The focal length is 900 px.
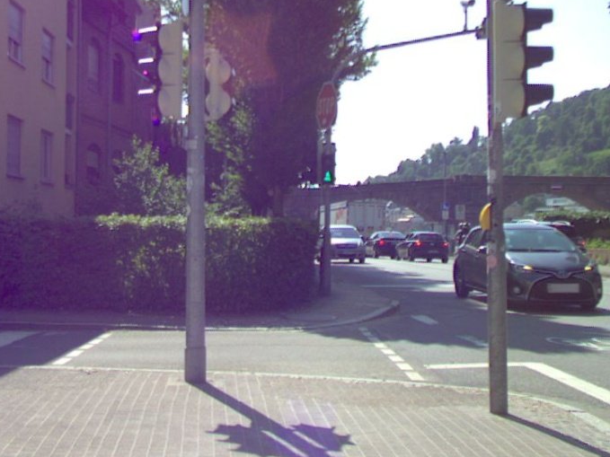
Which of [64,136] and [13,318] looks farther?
[64,136]

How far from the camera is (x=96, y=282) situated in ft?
48.5

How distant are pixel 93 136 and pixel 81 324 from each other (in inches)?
691

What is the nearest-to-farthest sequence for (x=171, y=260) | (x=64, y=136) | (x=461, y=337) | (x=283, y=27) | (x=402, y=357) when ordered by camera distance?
(x=402, y=357) < (x=461, y=337) < (x=171, y=260) < (x=283, y=27) < (x=64, y=136)

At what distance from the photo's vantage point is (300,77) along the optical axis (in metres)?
19.3

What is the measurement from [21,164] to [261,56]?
7.10m

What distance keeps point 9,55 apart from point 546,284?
43.3 feet

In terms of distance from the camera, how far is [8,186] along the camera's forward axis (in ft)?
68.1

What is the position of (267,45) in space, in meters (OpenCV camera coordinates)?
(-0.85, -3.81, 19.17)

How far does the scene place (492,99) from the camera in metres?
6.96

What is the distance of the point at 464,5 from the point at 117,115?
1803 centimetres

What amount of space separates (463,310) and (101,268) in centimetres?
647

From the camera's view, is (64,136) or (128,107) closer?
(64,136)

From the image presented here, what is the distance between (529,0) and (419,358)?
15.5ft

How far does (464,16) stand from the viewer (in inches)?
687

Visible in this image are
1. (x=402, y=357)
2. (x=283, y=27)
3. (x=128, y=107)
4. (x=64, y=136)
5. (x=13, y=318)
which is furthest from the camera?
(x=128, y=107)

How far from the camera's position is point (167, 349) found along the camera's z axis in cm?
1104

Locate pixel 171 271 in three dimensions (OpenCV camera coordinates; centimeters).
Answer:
(-226, 71, 1491)

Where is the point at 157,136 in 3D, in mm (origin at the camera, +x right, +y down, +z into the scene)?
(-6696, -4074, 39996)

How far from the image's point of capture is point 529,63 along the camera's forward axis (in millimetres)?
6758

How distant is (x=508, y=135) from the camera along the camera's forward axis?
716 cm

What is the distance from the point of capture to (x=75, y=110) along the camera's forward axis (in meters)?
28.0

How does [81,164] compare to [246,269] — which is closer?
[246,269]
